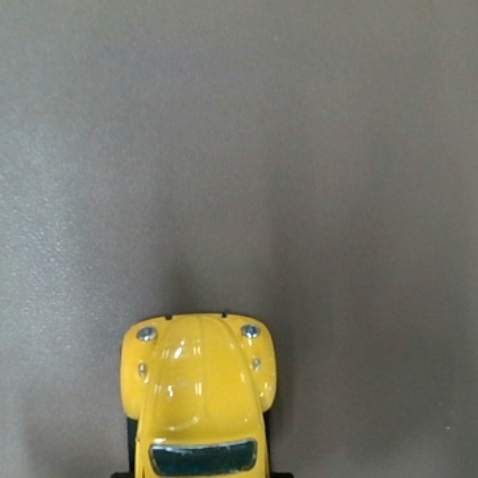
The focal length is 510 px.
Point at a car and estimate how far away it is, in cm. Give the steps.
Position in the image: (198, 373)
Edges: (131, 466), (269, 465)
Apparent span = √((269 − 131)² + (466 − 465)²) = 138 px
Physical span ≈ 3.9 cm
Depth = focal length × physical span / apparent span = 510 × 3.9 / 138 = 14.4 cm
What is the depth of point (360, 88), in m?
0.17
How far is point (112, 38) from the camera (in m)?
0.16
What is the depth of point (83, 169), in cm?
15.9
